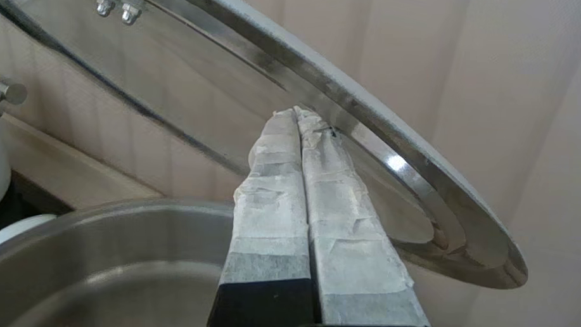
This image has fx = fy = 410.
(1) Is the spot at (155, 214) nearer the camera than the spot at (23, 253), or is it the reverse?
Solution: The spot at (23, 253).
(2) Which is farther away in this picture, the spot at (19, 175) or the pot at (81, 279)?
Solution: The spot at (19, 175).
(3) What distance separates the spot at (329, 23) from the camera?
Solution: Approximately 0.339 m.
